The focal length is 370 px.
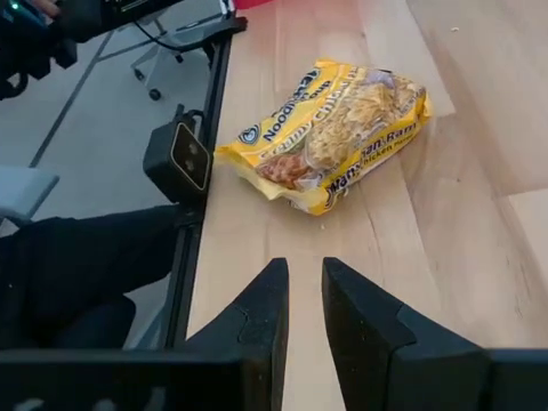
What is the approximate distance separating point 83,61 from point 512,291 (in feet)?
11.299

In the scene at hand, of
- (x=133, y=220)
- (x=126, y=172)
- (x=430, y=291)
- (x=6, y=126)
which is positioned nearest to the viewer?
(x=430, y=291)

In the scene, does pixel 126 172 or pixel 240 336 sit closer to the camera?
pixel 240 336

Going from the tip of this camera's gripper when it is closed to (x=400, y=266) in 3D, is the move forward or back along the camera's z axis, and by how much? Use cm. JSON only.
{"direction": "forward", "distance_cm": 10.2}

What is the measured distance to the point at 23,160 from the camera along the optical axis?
2.287m

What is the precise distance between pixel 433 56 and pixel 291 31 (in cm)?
17.0

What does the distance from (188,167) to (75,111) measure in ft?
8.444

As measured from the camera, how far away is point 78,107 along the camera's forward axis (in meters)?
2.473

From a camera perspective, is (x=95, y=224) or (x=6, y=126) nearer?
(x=95, y=224)

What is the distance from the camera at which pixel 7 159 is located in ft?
7.790

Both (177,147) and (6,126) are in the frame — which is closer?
(177,147)

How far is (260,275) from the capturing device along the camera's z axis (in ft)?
0.301

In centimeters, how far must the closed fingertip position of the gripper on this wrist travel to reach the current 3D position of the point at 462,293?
12.2

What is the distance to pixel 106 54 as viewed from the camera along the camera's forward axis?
2892 mm

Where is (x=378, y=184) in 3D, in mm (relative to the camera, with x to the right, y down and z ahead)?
(70, -14, 250)

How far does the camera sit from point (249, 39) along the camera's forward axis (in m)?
0.438

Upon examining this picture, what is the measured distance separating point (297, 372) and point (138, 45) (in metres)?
2.974

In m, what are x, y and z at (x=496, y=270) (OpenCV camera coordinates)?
(0.115, 0.033, 0.191)

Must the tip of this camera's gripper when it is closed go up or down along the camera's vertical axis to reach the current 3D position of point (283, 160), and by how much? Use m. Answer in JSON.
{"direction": "up", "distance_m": 0.049}

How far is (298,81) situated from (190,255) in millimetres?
193

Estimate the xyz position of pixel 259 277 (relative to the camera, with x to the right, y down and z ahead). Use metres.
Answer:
(-0.003, 0.018, 0.090)

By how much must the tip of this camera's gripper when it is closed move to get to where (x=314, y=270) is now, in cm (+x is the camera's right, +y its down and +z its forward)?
(1.4, 2.0, 11.9)

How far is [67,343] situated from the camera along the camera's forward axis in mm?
620

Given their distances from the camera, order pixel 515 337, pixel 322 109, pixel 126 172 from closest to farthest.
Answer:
1. pixel 515 337
2. pixel 322 109
3. pixel 126 172

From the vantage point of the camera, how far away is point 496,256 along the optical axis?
0.642 ft

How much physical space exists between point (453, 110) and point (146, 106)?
2137mm

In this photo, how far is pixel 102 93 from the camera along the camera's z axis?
2.485 metres
